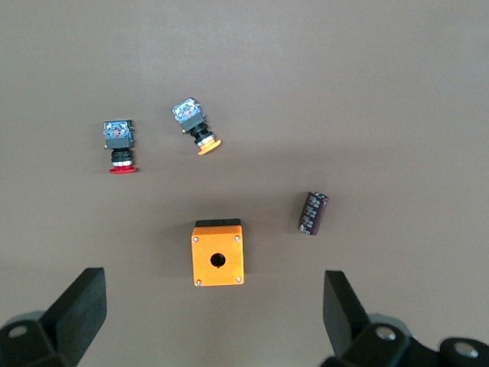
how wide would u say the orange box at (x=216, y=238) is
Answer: About 7.1 centimetres.
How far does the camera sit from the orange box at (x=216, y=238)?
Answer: About 52.7 centimetres.
